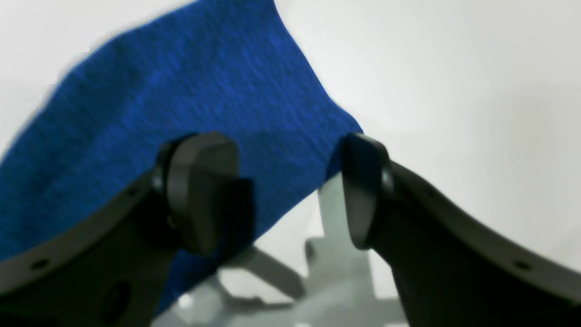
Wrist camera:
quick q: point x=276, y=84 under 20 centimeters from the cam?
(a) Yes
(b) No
(a) Yes
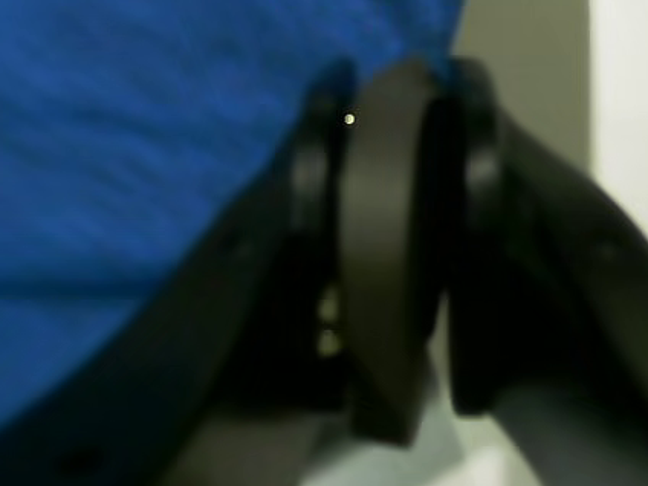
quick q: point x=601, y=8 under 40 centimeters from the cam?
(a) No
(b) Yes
(b) Yes
